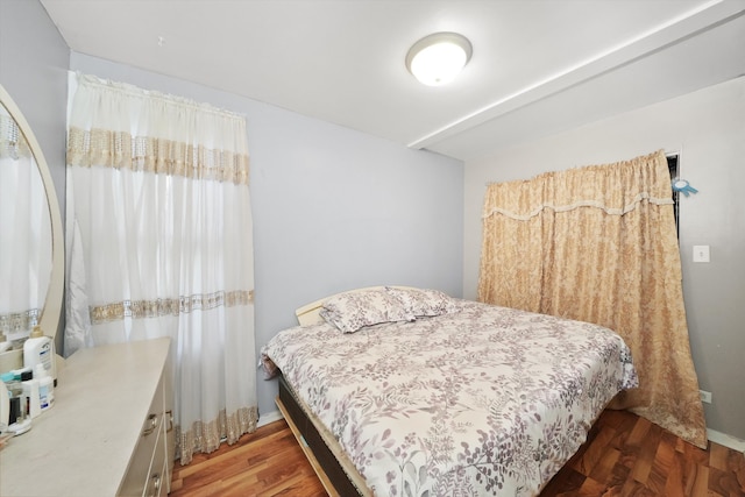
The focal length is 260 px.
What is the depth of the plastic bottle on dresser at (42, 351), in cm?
93.3
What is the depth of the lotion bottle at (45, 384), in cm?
86.1
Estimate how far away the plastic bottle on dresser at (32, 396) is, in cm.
81.3
